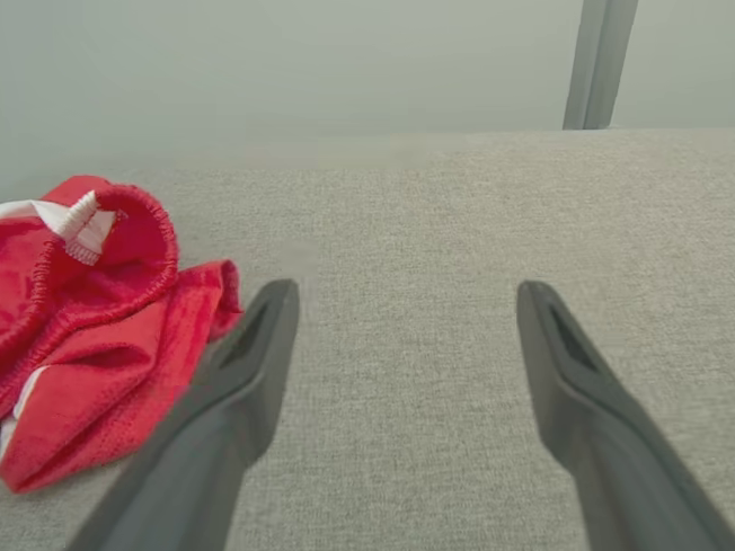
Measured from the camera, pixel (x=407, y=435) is 20.9cm away.
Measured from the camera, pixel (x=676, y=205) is 32.6cm away.
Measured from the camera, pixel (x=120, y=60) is 68.8cm away.
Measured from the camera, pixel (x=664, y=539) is 5.9cm away.
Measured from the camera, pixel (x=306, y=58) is 69.7cm away.
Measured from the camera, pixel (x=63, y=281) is 24.3cm away.
